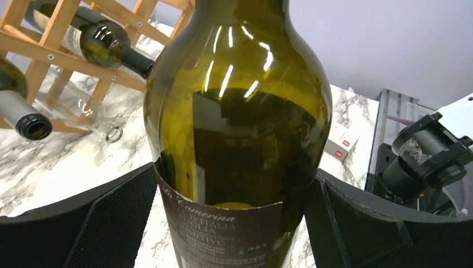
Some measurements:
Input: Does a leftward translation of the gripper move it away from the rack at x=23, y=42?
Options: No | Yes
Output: No
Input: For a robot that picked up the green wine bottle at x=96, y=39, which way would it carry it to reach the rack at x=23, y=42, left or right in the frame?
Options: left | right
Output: left
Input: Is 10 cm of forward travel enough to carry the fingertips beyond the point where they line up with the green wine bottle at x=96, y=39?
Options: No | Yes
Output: No
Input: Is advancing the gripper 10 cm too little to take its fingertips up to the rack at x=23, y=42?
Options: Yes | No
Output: Yes
